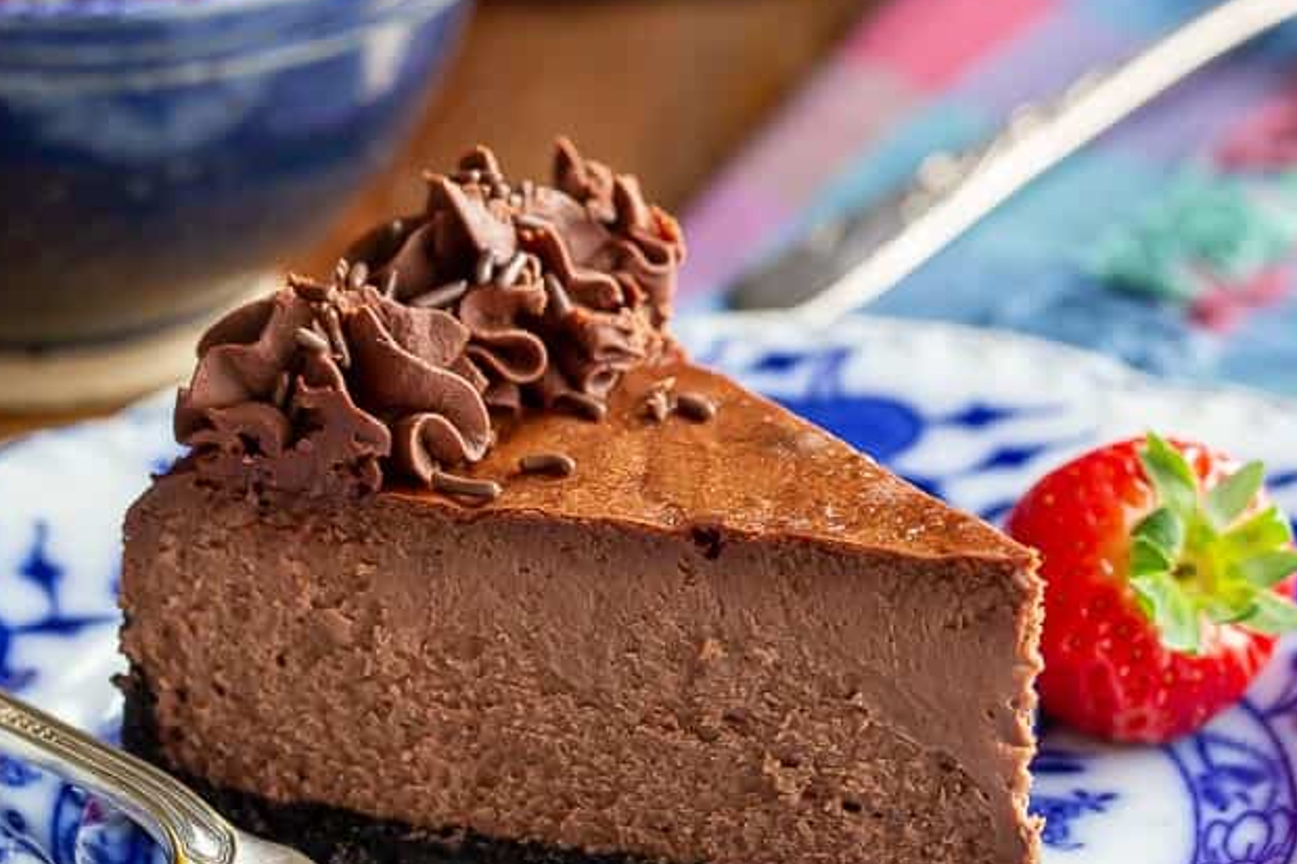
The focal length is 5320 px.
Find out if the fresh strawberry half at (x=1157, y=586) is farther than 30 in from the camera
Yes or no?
No
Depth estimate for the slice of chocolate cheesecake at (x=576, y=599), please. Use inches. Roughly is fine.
23
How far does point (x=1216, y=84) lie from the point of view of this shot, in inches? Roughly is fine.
31
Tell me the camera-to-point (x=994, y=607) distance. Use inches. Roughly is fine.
23
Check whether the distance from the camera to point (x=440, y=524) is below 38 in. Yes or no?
Yes
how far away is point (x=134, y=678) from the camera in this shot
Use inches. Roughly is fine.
24
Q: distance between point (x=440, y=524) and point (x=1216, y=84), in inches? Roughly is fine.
10
